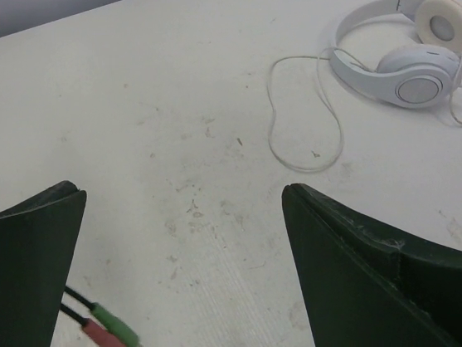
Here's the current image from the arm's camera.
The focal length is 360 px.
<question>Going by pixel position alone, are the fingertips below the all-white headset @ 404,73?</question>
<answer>Yes.</answer>
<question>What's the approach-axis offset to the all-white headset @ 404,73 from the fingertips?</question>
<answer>25cm.</answer>
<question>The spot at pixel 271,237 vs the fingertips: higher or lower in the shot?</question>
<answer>Lower.</answer>
